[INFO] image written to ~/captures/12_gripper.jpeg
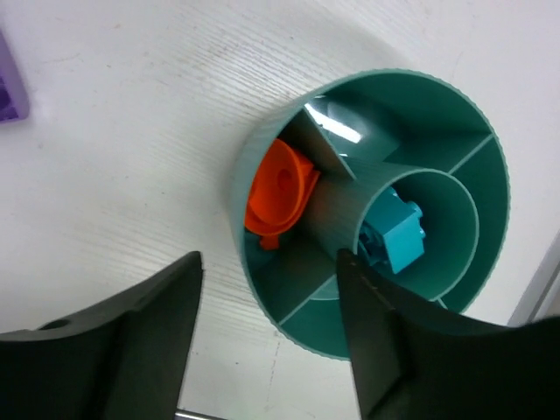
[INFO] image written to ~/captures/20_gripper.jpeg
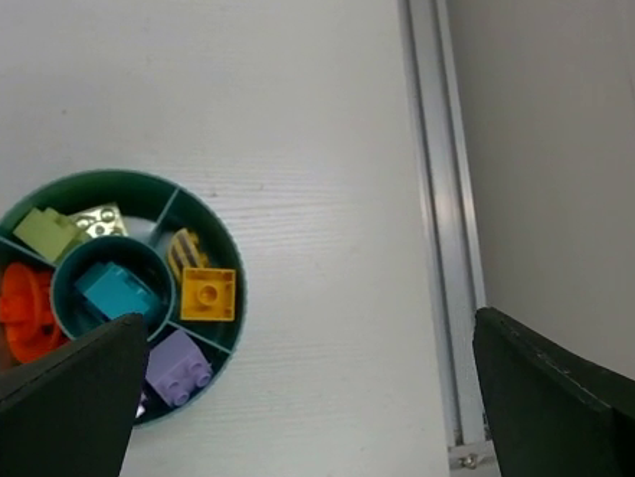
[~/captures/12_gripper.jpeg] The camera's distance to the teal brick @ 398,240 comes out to 15.8 cm.
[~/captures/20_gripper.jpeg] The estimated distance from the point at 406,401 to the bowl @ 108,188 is 28.1 cm.
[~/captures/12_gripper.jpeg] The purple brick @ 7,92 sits 18.2 cm from the camera.
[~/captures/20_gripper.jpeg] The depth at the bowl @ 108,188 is 35.5 cm.
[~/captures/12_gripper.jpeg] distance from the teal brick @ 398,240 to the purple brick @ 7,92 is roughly 21.5 cm
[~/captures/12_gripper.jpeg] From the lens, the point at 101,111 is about 21.4 cm away.
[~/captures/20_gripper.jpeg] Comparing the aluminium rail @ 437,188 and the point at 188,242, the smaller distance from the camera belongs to the point at 188,242.
